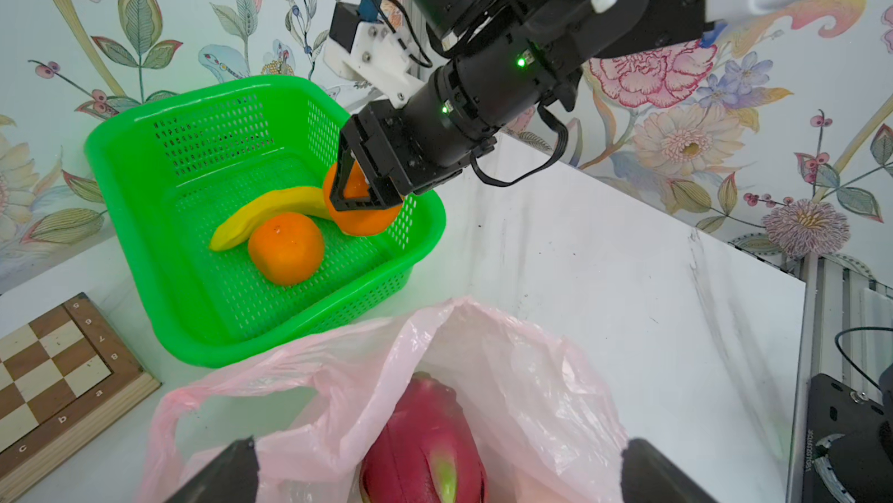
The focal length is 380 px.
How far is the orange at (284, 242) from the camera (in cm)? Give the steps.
Physical size ≈ 7.1 cm
Opposite edges: (268, 221), (310, 277)
Size in the image = sqrt((310 - 268)^2 + (277 - 221)^2) = 70 px
Distance from the camera = focal length * physical size / size in the image = 380 * 7.1 / 70 = 38.5 cm
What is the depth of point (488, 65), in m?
0.23
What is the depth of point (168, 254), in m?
0.40
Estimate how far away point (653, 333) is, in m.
0.43
